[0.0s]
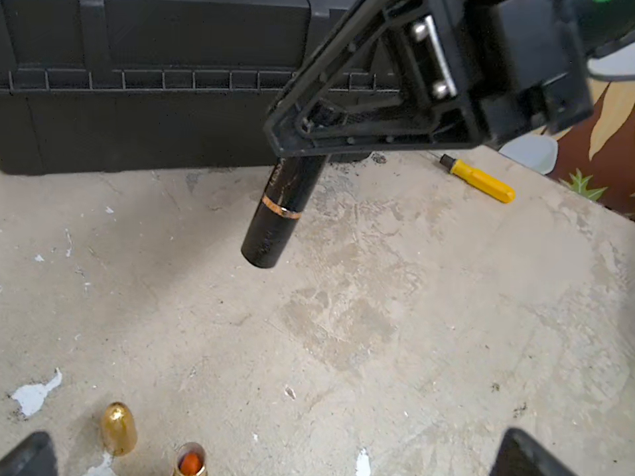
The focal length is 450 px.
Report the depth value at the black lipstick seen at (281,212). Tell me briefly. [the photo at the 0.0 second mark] Somewhere near 20.2 cm.
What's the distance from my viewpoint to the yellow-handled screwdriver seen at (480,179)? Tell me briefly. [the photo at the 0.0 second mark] Estimated at 53.3 cm.
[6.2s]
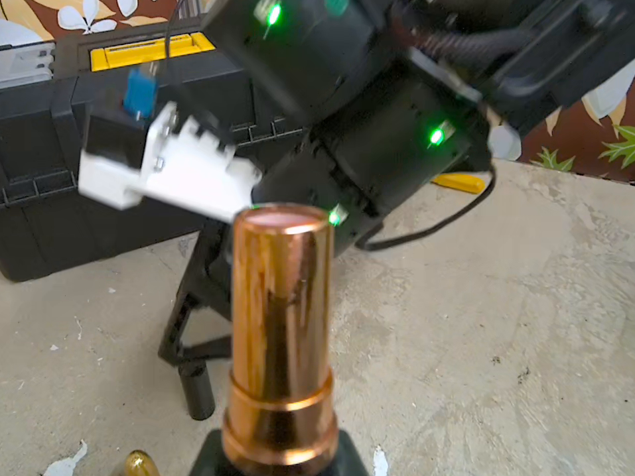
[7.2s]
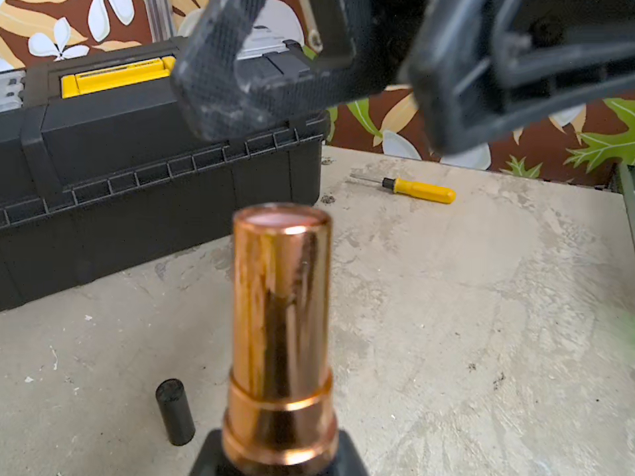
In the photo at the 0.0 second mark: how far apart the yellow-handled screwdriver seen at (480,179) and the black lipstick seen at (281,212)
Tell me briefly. Just about 39.3 cm.
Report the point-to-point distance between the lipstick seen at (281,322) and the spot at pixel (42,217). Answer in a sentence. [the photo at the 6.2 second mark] That's roughly 43.1 cm.
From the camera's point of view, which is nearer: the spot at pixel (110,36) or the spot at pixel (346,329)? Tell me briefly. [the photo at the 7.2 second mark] Closer: the spot at pixel (346,329)
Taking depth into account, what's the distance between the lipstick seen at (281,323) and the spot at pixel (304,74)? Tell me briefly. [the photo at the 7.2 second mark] About 6.8 cm, straight-line.
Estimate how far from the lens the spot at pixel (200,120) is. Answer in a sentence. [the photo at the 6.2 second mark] The camera is 21.8 cm from the spot at pixel (200,120).
